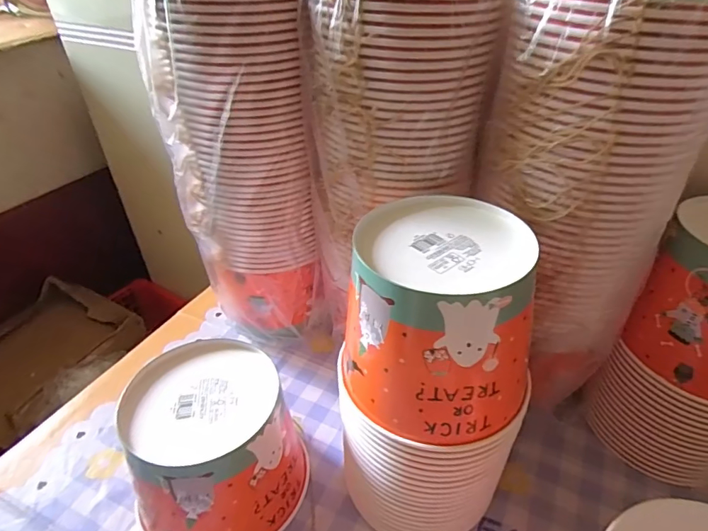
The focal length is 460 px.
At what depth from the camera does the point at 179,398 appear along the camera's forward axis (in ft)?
1.360

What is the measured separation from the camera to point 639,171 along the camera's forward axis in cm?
32.5

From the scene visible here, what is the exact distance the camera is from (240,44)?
1.387ft

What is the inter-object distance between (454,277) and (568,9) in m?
0.187

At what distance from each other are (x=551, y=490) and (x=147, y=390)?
40.8 centimetres

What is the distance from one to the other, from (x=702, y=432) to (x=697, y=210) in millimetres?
212

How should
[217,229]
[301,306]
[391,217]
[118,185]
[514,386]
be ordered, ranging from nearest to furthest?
1. [514,386]
2. [391,217]
3. [217,229]
4. [301,306]
5. [118,185]

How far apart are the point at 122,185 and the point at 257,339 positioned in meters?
0.614

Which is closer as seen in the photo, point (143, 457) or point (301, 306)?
point (143, 457)

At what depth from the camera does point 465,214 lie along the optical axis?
367mm

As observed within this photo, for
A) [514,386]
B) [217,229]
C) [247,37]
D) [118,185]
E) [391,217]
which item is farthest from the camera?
[118,185]

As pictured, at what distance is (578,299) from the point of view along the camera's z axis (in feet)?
1.290

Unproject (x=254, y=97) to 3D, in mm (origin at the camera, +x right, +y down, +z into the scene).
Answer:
(-92, -158, 435)

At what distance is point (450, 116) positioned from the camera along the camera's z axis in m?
0.369

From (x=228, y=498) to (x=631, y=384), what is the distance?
1.314 ft

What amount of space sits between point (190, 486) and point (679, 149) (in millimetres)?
440

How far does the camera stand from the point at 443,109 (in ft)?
1.190

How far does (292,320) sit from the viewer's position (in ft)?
1.972

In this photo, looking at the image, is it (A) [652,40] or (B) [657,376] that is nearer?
(A) [652,40]

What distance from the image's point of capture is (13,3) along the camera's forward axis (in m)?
1.095

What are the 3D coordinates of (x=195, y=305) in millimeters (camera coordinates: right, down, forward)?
(-234, 59, 706)

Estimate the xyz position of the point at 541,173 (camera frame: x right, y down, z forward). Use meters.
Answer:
(0.147, -0.072, 0.348)
